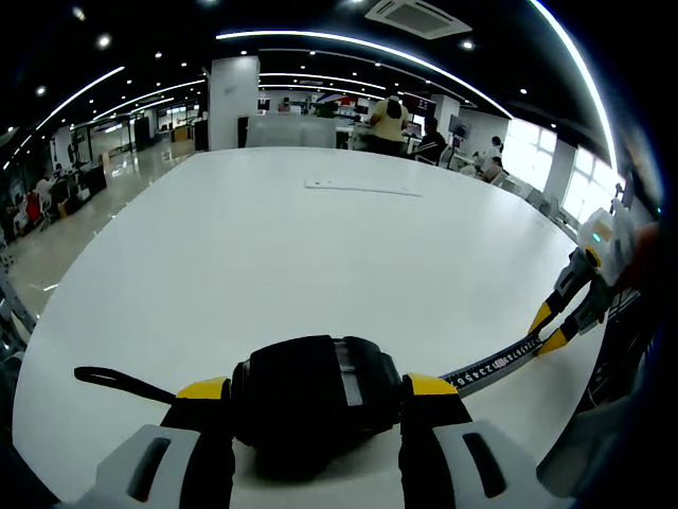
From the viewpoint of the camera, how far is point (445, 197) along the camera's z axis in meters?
0.581

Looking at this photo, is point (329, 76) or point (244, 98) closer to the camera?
point (244, 98)

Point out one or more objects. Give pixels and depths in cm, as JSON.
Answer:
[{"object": "black tape measure case", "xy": [316, 396], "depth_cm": 7.2}]

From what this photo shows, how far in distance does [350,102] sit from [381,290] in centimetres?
694.7

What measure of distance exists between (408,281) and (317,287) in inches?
4.35

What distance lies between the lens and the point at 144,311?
17.5 centimetres

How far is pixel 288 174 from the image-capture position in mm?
549

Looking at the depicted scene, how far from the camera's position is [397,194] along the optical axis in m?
0.518

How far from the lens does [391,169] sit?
2.501 ft

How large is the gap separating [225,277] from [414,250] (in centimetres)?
25.9

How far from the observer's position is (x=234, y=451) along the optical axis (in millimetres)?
104

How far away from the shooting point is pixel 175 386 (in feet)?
0.424

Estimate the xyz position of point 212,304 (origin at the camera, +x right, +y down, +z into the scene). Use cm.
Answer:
(-11.2, 3.4, 19.9)

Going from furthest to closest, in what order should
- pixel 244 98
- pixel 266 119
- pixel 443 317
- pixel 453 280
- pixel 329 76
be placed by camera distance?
1. pixel 329 76
2. pixel 244 98
3. pixel 266 119
4. pixel 453 280
5. pixel 443 317

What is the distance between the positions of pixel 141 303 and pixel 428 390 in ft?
0.873

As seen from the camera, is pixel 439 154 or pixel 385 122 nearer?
pixel 385 122

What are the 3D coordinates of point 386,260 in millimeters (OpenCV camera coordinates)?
(77, -13, 287)

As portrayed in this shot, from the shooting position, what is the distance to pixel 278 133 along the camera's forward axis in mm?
1009
